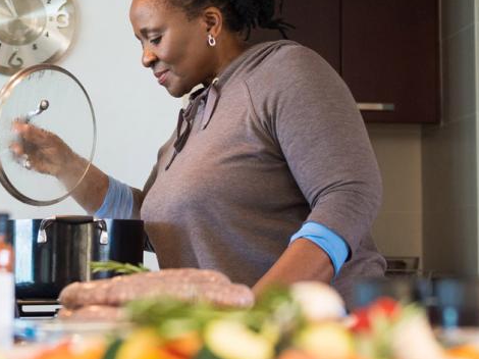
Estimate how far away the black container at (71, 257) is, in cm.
160.7
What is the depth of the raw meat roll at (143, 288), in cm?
89.3
